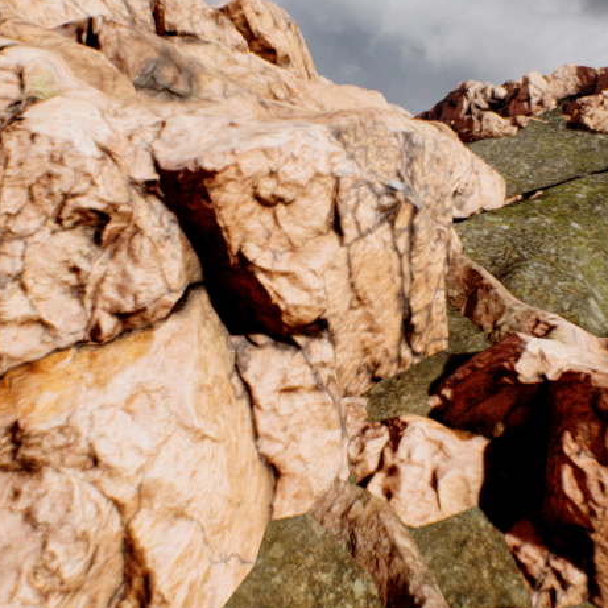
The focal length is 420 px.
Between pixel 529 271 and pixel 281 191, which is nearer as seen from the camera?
pixel 281 191

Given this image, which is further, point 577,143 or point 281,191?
point 577,143

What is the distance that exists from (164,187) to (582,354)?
26.1 metres

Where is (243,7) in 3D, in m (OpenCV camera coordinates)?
(-5.53, -27.37, 37.31)

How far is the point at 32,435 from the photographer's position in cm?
1497

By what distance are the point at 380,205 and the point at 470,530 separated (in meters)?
15.2

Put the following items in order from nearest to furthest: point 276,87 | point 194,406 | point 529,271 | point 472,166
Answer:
point 194,406, point 276,87, point 529,271, point 472,166

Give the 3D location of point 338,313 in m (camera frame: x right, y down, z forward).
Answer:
(1.77, 0.39, 20.94)

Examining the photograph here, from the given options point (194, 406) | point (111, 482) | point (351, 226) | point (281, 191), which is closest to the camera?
point (111, 482)

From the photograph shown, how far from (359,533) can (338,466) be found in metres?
2.94

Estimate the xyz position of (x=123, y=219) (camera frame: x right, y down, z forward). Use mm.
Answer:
(-7158, -3467, 17499)

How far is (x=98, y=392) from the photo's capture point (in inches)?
619

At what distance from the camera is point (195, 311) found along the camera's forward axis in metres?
19.6

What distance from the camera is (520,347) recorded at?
77.3ft

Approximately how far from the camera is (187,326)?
19130 millimetres

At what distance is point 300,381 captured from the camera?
66.4 feet

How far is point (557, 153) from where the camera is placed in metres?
65.8

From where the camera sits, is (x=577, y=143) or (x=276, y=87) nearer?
(x=276, y=87)

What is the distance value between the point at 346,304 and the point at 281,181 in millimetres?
6830

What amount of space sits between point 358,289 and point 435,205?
29.4 feet

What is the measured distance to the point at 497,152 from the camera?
6859cm

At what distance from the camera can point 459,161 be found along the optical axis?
1607 inches

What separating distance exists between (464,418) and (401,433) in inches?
151
